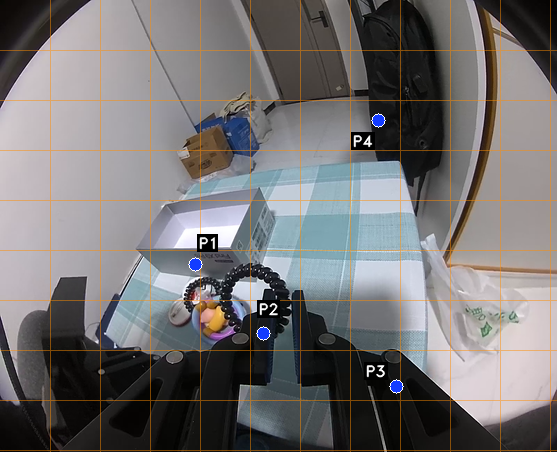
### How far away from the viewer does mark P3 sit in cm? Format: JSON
{"value_cm": 4.6}

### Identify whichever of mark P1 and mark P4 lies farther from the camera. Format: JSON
{"value": "mark P4"}

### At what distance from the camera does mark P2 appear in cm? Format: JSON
{"value_cm": 7.9}

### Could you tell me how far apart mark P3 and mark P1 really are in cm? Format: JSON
{"value_cm": 23.9}

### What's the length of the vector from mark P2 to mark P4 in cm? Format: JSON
{"value_cm": 49.9}

